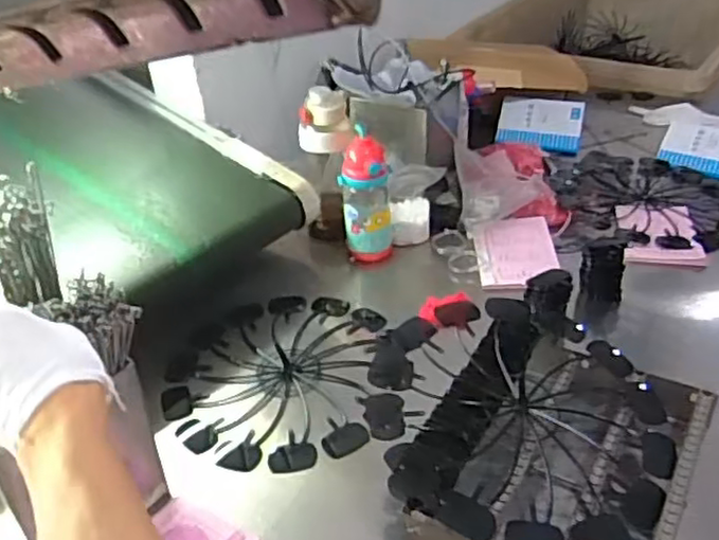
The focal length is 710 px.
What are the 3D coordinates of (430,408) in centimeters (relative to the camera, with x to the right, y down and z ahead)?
(7.5, 14.7, 74.8)

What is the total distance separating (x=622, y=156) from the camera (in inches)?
55.92

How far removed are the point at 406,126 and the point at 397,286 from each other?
13.28 inches

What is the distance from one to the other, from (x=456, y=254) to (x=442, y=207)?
0.522 feet

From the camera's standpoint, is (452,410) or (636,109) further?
(636,109)

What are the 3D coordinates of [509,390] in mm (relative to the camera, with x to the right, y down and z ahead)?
(166, 133, 776)

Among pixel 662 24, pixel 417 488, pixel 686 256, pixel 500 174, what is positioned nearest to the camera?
pixel 417 488

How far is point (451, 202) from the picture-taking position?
4.305ft

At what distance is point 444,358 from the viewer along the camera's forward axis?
2.654 feet

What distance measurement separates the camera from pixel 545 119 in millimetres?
1494

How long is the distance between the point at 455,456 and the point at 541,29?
222.9cm

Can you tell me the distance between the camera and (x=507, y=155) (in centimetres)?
137.5

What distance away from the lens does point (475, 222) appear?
1199 millimetres

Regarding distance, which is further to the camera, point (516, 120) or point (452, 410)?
point (516, 120)

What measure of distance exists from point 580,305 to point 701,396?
0.27 meters

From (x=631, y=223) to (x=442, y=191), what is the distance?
0.34m

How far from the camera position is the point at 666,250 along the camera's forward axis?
112.8cm

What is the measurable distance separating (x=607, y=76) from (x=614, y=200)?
54.7 centimetres

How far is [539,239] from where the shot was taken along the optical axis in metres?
1.17

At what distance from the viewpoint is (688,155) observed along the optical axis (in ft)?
4.47

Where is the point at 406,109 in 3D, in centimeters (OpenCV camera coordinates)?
(8.1, -27.7, 121.7)

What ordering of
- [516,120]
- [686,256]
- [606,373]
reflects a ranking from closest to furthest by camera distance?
[606,373] → [686,256] → [516,120]

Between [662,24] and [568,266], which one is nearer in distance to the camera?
[568,266]
